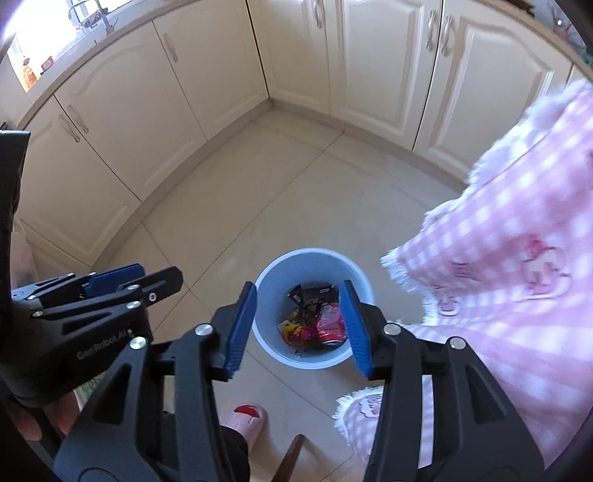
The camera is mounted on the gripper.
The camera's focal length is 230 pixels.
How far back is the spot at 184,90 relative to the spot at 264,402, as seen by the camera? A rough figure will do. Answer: ~20 cm
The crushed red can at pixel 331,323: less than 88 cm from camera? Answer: yes
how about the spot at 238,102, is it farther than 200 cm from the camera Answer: no
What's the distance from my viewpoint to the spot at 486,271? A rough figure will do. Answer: ~14 cm
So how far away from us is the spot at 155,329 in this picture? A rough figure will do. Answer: ~67 cm
